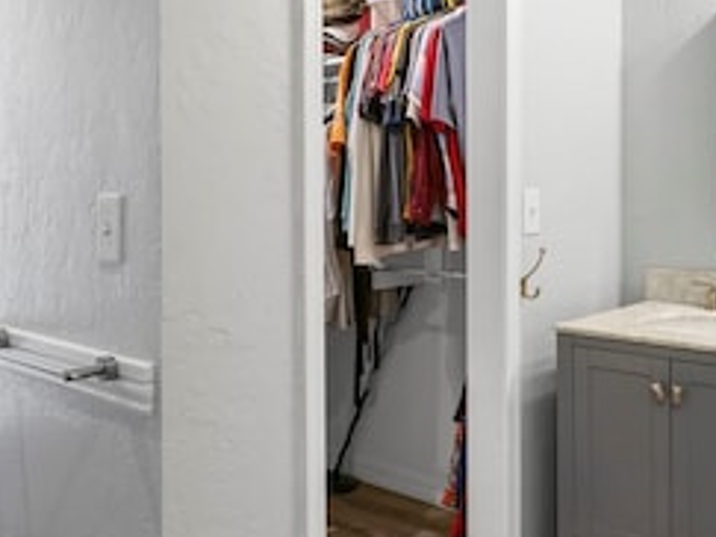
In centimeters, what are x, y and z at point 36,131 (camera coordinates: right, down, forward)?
(-64, -29, 181)

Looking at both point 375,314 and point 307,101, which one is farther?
point 375,314

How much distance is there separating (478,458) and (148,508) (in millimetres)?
1068

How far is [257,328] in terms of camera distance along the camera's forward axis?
1643 mm

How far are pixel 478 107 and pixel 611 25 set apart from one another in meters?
0.62

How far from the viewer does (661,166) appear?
2.50 meters

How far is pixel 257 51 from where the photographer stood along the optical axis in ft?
5.23

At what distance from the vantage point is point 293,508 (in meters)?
1.73

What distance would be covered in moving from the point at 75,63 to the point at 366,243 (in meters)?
1.25

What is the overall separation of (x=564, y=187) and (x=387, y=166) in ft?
2.04

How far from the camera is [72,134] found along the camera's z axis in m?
1.69

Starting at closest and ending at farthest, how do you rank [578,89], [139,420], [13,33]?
[139,420], [13,33], [578,89]

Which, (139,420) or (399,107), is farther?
(399,107)

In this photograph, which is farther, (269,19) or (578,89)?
(578,89)

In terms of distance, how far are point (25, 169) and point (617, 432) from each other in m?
1.49

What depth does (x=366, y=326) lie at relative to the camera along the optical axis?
346cm

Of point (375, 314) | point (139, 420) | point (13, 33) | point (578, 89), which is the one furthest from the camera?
point (375, 314)

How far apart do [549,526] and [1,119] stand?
179 centimetres

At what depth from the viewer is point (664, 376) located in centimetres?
198

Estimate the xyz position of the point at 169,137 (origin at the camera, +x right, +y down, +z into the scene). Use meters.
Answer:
(-0.31, -0.23, 1.48)

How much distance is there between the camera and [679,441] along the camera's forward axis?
1963 mm

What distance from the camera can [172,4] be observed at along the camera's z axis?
4.81 ft

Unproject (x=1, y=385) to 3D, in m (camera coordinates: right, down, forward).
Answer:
(-0.76, 0.24, 1.99)
